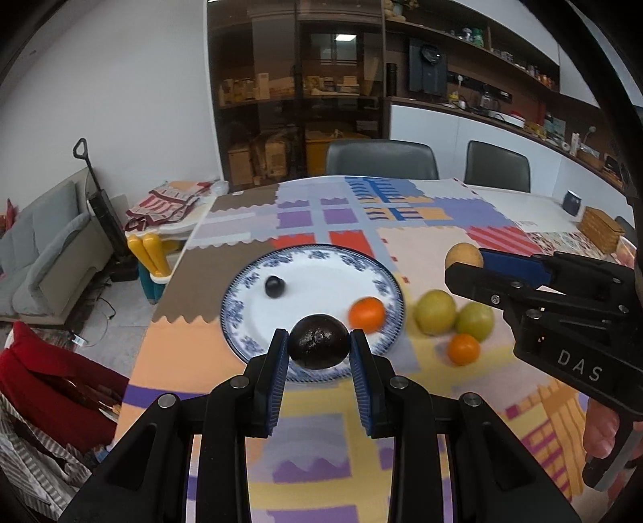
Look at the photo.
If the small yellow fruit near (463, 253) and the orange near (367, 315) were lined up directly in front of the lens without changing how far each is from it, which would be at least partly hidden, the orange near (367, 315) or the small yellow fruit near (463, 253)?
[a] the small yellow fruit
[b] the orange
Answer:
[b]
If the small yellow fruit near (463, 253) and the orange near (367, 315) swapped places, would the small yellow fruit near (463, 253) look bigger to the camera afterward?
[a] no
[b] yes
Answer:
[a]
